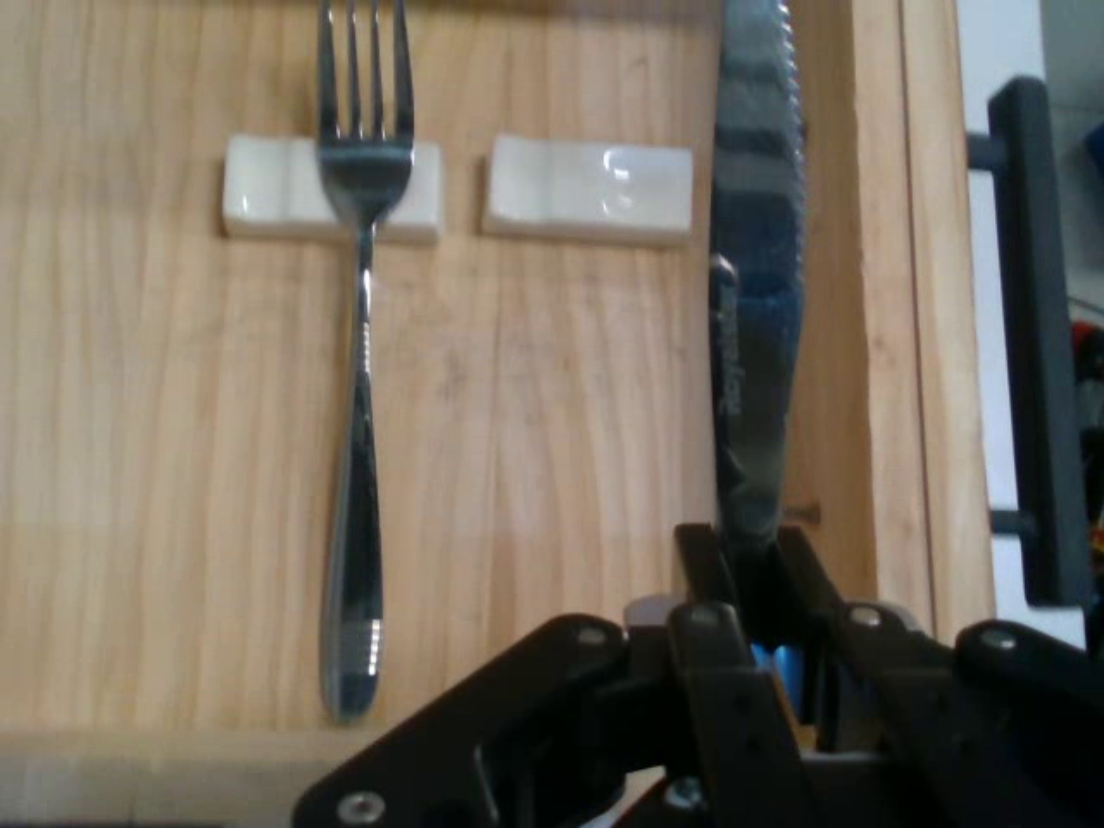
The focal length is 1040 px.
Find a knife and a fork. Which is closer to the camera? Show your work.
Knife: at (756, 211), depth ≈ 16.0 cm
Fork: at (366, 168), depth ≈ 36.6 cm
Comparison: 16.0 < 36.6
Closer: knife
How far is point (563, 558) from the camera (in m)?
0.366
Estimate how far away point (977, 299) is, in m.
0.365
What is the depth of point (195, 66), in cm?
39.3
